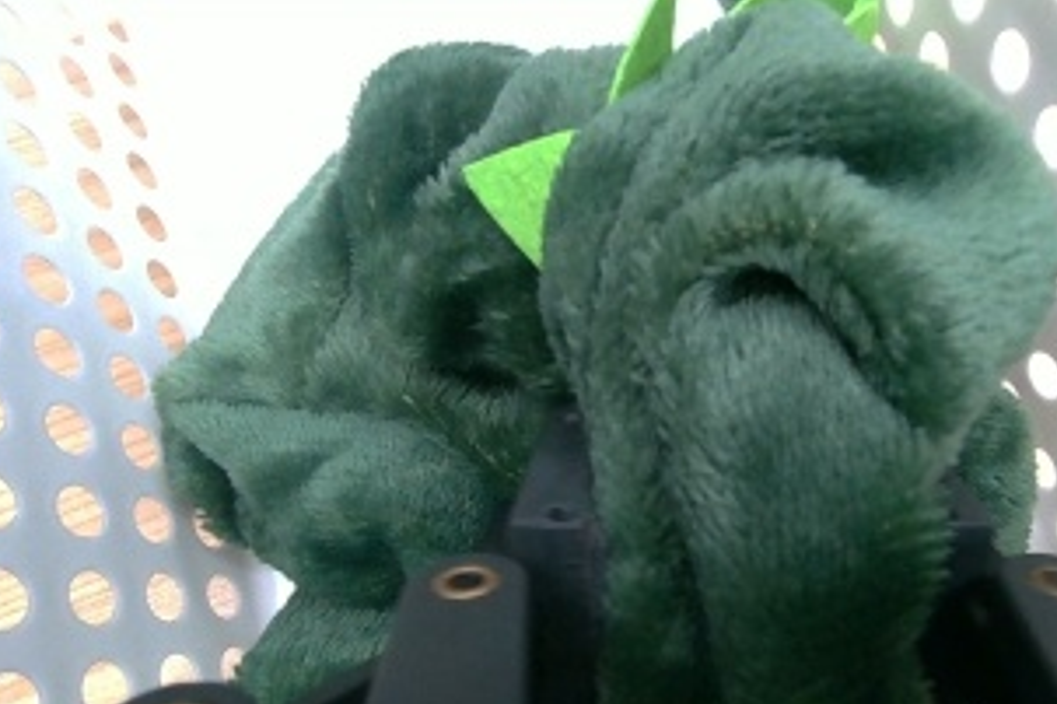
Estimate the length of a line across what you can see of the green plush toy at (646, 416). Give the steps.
True size ≈ 14.6 cm
Opposite edges: (162, 416), (1020, 416)
Apparent size = 1020 - 162 = 858 px
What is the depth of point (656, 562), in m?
0.071
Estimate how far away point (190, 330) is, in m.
0.166
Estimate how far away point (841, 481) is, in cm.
6.4
